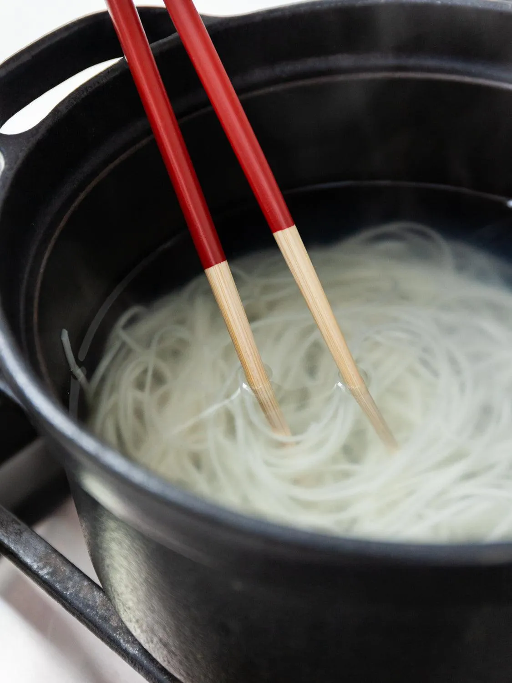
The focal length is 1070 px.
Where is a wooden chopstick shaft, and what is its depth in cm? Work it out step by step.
Position in the image: (329, 328)
Opposite edges: (282, 231), (390, 449)
Span in pixels = sqrt((390 - 282)^2 + (449 - 231)^2) = 243 px
True span: about 9.5 cm
Depth = focal length * true span / span in pixels = 1070 * 9.5 / 243 = 41.8 cm
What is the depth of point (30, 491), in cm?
46.7
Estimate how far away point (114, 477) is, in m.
0.297
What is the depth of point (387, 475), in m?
0.409
